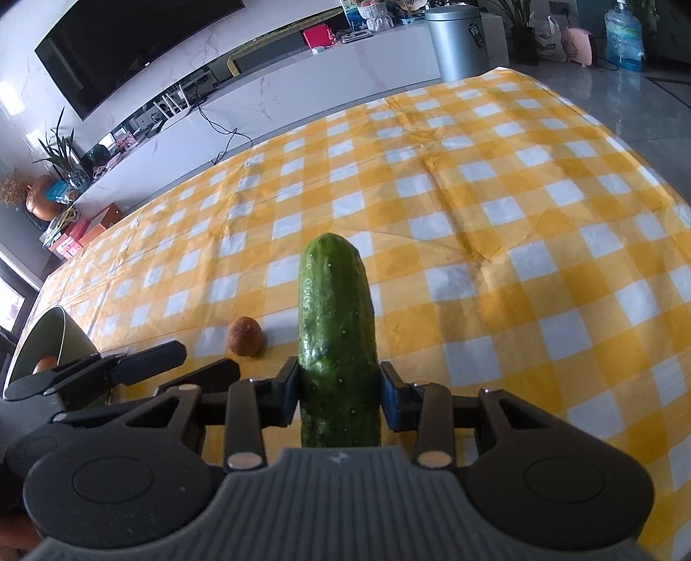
Q: Which of the point at x=172, y=88 and the cucumber at x=337, y=319 is the camera farther from?
A: the point at x=172, y=88
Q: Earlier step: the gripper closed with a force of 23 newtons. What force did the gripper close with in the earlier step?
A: 23 newtons
Q: ok so the point at x=80, y=339 and the point at x=473, y=332, which one is further away from the camera in this shot
A: the point at x=80, y=339
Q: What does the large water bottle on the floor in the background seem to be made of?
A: Clear plastic
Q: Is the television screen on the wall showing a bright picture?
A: No, it's dark.
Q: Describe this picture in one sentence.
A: A black gripper holds a green cucumber upright above a table with a yellow and white checked cloth, with a small brown round object nearby and a TV on the wall behind.
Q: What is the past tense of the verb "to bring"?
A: Brought
Q: The point at x=113, y=213 farther than the point at x=594, y=157 by?
A: around 1456 mm
Q: closer one? the point at x=107, y=376 / the point at x=316, y=305
A: the point at x=316, y=305
